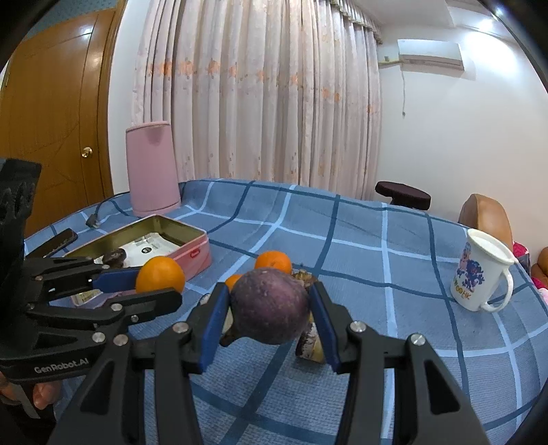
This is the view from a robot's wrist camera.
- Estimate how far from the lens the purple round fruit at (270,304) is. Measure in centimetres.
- Approx. 10.2 centimetres
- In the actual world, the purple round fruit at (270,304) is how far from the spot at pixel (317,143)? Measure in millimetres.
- Approx. 1698 millimetres
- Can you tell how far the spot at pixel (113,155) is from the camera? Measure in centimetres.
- Approx. 87.1 centimetres
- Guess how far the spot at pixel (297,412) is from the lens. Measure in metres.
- Approx. 0.115 metres
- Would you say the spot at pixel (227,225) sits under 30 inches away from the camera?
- Yes
